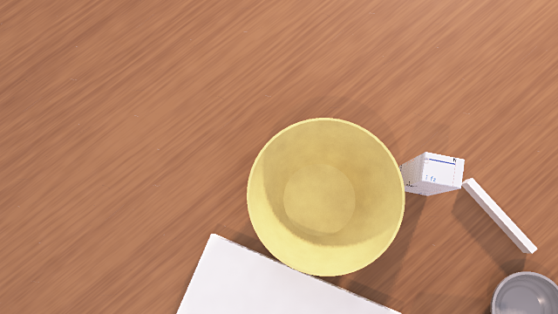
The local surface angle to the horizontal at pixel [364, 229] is 61 degrees.
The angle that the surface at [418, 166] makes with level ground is 90 degrees.
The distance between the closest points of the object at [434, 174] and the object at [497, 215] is 4 cm.
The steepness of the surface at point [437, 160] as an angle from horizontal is 0 degrees.
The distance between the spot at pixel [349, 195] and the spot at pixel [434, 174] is 12 cm.
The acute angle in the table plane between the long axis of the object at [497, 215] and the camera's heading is 39 degrees.
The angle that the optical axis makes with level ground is 80 degrees.
